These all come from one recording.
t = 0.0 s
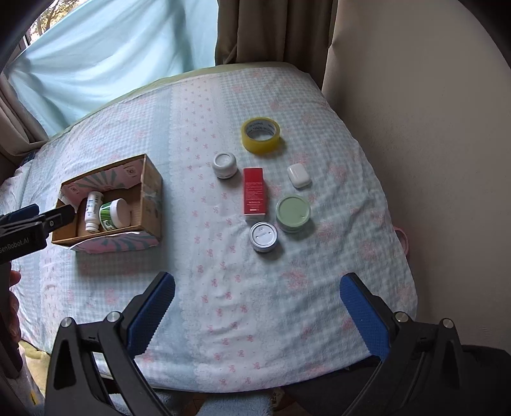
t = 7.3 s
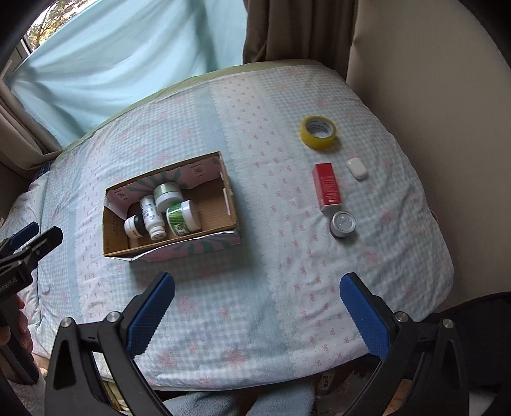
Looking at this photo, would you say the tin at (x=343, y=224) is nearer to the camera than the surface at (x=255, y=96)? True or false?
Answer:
True.
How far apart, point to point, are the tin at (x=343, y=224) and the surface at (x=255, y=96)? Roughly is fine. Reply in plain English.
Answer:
Measured point to point, the tin at (x=343, y=224) and the surface at (x=255, y=96) are 478 mm apart.
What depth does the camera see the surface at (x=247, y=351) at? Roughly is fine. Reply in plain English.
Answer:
The depth at the surface at (x=247, y=351) is 336 mm.
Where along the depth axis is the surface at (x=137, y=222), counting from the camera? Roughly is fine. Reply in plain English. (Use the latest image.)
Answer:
The image puts the surface at (x=137, y=222) at a depth of 395 mm.
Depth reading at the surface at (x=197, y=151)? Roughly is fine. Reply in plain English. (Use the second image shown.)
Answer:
The depth at the surface at (x=197, y=151) is 497 mm.
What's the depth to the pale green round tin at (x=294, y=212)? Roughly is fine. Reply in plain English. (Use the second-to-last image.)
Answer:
The depth at the pale green round tin at (x=294, y=212) is 366 mm.
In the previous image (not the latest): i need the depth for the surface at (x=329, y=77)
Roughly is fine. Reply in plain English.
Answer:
The distance from the camera to the surface at (x=329, y=77) is 673 mm.
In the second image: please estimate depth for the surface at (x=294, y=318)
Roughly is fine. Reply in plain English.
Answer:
From where the picture was taken, the surface at (x=294, y=318) is about 354 mm away.
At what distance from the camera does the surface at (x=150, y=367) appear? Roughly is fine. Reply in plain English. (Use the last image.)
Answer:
The distance between the camera and the surface at (x=150, y=367) comes out to 324 mm.
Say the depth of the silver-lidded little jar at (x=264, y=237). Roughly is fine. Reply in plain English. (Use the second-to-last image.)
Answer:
The range from the camera to the silver-lidded little jar at (x=264, y=237) is 353 mm.
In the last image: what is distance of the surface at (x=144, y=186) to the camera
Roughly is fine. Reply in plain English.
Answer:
The estimated depth of the surface at (x=144, y=186) from the camera is 411 mm.
